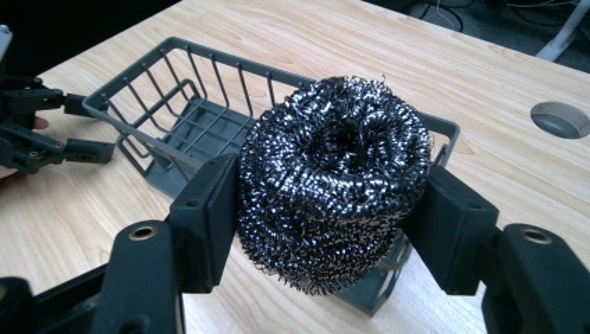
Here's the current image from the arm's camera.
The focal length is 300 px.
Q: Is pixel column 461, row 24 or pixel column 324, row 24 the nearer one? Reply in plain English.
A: Looking at pixel column 461, row 24 and pixel column 324, row 24, what sits nearer the lens is pixel column 324, row 24.
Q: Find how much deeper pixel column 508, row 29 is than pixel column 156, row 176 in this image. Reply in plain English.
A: How much farther pixel column 508, row 29 is than pixel column 156, row 176 from the camera: 1.10 meters.
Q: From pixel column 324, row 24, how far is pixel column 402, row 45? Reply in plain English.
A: A string stretched from pixel column 324, row 24 to pixel column 402, row 45 would measure 0.11 meters.
